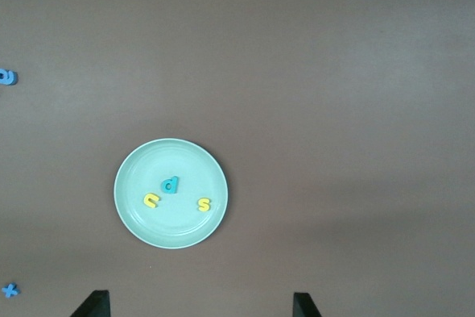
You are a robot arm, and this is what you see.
To line up with the blue plate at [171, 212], the gripper must shift left.
The approach-axis offset between the TCP and the blue plate is 40.9 cm.
